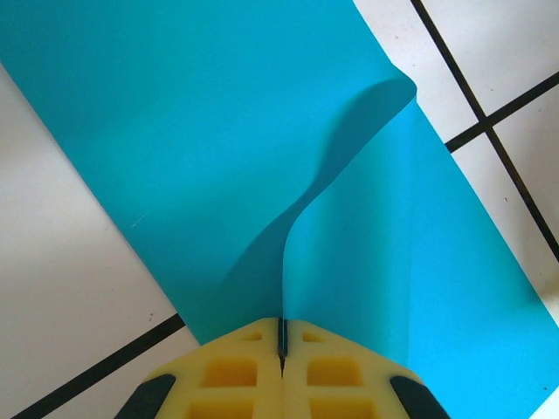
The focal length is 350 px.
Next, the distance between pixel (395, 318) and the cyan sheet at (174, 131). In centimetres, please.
approximately 8.5 centimetres
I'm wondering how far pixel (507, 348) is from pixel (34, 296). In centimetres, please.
approximately 14.2 centimetres
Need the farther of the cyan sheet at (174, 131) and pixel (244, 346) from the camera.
the cyan sheet at (174, 131)
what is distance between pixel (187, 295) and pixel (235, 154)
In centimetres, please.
approximately 4.1 centimetres
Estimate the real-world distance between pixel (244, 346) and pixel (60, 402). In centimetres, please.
approximately 5.0 centimetres
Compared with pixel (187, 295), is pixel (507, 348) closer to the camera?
nope
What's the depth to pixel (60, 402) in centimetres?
approximately 8.3 centimetres
